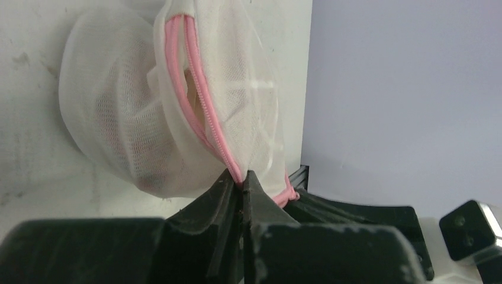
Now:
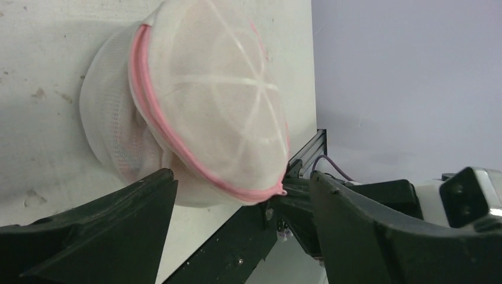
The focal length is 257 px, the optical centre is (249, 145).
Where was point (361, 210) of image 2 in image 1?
on the gripper
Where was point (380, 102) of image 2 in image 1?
[363, 147]
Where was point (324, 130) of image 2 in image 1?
[306, 166]
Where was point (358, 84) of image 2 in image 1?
[344, 127]
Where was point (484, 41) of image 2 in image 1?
[460, 104]
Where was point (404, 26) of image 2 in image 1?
[391, 79]
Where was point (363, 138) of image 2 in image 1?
[344, 180]
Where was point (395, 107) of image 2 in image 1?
[377, 154]
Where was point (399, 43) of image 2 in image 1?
[385, 94]
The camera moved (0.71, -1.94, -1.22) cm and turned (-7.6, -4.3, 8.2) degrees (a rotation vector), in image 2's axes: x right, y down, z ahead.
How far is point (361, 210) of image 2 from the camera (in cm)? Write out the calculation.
Match in image 1: it moves with the camera, so can't triangulate
Depth: about 8.6 cm
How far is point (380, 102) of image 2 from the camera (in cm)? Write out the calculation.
Match in image 1: (363, 147)
Lens distortion: small
With the camera's turn undone = (363, 147) rotated by (7.6, 4.3, -8.2) degrees = (385, 94)
Parallax in y = 94 - 102 = -8 px, too small to triangulate
Depth: about 65.9 cm
